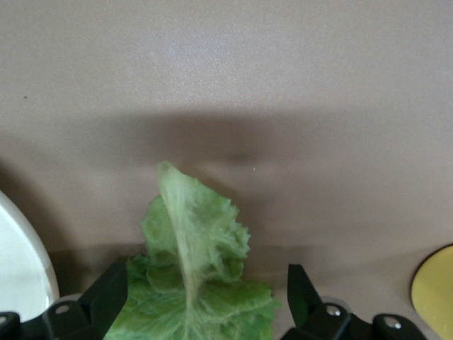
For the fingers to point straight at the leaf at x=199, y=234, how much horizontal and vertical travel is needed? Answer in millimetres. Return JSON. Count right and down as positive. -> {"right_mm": -4, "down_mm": -30}
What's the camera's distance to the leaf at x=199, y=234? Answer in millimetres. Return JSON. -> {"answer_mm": 140}
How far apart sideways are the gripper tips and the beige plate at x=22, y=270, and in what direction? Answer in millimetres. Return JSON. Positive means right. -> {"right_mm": -110}
